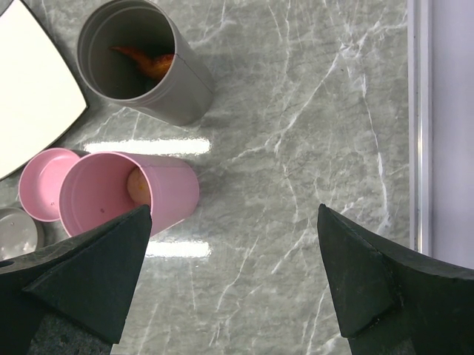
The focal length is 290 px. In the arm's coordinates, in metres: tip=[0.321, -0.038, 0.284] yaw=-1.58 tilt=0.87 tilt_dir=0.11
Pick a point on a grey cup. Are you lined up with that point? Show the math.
Grey cup: pixel (186, 92)
Spot straight below the gripper: (268, 186)
Offset right in the image ≈ -0.087 m
Offset up in the image ≈ 0.111 m
Image right, in the arm's axes = (cos(yaw), sin(yaw)) = (cos(-1.58), sin(-1.58)) = (-0.009, -1.000)
Image up, in the arm's axes = (-sin(yaw), cos(yaw)) = (1.000, -0.009)
Move = offset right × image right + offset up × image up = -0.087 × (-0.009, -1.000) + 0.111 × (1.000, -0.009) = (0.112, 0.086) m
Goal = tip + move = (0.321, -0.038) + (0.112, 0.086) = (0.433, 0.048) m
Length of the move = √(0.112² + 0.086²) = 0.141 m
Lined up (within 0.02 m)? 0.141 ≥ 0.02, so no
